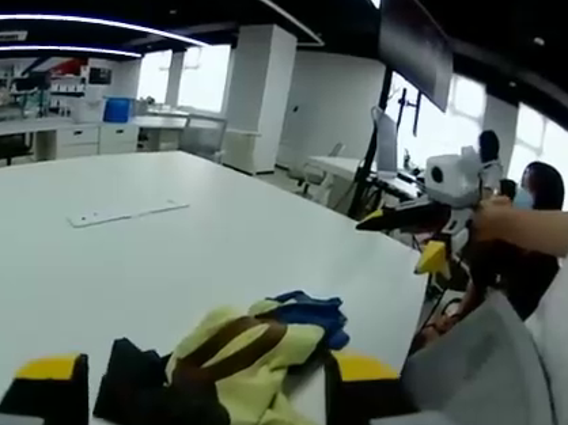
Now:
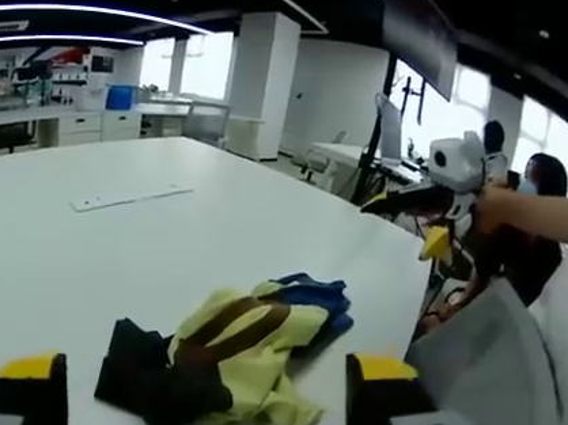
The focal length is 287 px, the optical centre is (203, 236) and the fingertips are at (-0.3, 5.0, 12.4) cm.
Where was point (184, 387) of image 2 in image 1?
[182, 406]
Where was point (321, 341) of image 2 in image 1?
[317, 358]
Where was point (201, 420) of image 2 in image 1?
out of view
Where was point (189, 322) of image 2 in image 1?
[187, 342]
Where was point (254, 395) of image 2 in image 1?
[251, 414]
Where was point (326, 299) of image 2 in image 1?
[323, 316]
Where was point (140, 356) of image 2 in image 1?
[138, 375]
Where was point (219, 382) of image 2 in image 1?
[216, 401]
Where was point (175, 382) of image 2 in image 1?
[173, 400]
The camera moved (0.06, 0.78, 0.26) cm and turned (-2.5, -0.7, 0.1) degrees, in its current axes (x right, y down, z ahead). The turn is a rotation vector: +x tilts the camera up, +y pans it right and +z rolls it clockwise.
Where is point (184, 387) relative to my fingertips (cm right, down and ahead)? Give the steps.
In image 1: (182, 406)
Lens distortion: too large to triangulate
Estimated depth ≈ 20.1 cm
Right of the camera ≈ -1.5 cm
Down from the camera ≈ 11.8 cm
From the fingertips = (right, down, depth) − fingertips = (-1.5, 11.8, 20.1) − (-0.3, 5.0, 12.4) = (-1.2, 6.8, 7.7) cm
Would closing now pinch that exact spot? no
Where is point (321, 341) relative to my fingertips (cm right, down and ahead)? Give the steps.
In image 1: (317, 358)
Lens distortion: too large to triangulate
Estimated depth ≈ 31.1 cm
Right of the camera ≈ 14.4 cm
Down from the camera ≈ 12.8 cm
From the fingertips = (right, down, depth) − fingertips = (14.4, 12.8, 31.1) − (-0.3, 5.0, 12.4) = (14.7, 7.8, 18.7) cm
Would closing now pinch that exact spot? no
